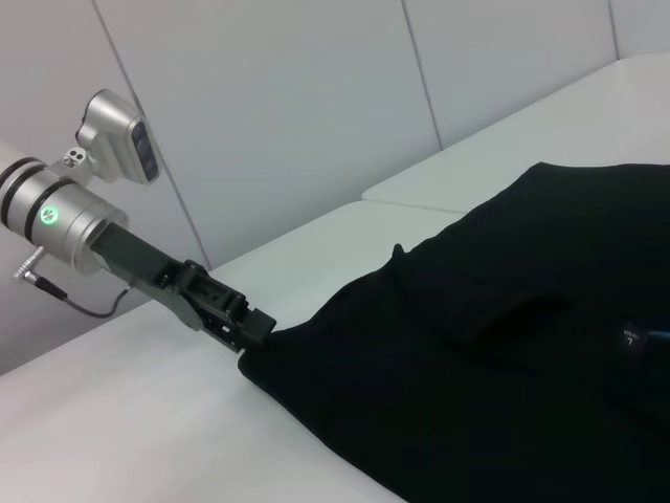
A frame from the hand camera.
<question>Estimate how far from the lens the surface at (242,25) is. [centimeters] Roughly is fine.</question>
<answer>84 cm.</answer>
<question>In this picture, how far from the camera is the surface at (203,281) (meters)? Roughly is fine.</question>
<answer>0.51 m.</answer>
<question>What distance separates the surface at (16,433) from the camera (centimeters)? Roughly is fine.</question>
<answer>56 cm.</answer>
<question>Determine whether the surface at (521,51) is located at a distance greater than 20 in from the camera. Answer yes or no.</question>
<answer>Yes.</answer>
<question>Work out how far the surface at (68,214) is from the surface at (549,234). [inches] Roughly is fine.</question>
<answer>16 in.</answer>
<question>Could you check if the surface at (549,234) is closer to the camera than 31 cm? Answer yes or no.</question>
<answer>No.</answer>
